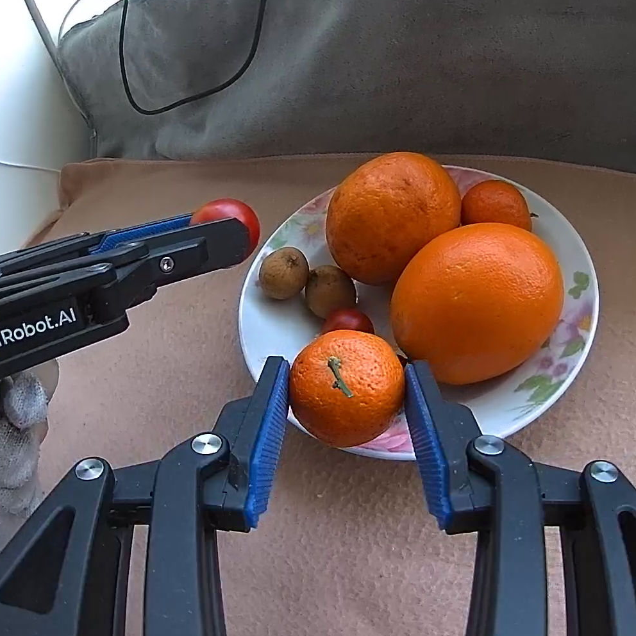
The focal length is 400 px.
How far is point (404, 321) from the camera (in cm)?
15.5
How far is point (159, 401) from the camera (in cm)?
20.7
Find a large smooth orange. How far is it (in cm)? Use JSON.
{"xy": [473, 306], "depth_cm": 13.6}
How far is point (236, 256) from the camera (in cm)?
15.2
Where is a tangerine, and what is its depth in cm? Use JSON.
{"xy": [345, 378], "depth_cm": 10.9}
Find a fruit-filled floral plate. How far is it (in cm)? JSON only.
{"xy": [505, 404], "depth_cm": 14.1}
